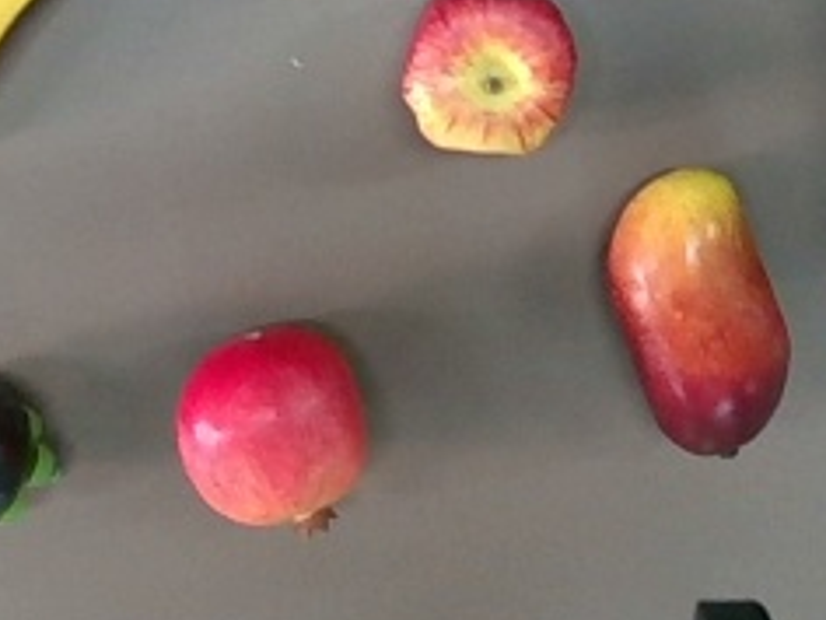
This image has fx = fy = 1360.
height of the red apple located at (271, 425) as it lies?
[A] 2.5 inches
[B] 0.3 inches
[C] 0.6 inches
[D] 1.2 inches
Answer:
A
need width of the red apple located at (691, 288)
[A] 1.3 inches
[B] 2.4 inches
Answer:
B
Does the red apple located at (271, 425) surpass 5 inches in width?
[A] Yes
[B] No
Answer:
B
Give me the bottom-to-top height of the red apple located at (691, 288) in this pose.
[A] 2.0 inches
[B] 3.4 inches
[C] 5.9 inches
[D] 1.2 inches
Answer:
A
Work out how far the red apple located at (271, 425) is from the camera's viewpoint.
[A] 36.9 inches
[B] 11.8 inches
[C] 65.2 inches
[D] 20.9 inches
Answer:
D
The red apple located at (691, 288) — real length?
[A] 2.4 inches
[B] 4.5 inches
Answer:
B
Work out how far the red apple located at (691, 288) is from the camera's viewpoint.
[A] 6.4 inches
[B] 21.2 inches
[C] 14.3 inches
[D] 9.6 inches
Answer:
B
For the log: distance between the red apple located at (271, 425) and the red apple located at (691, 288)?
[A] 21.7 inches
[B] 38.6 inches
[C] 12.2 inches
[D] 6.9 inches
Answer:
D
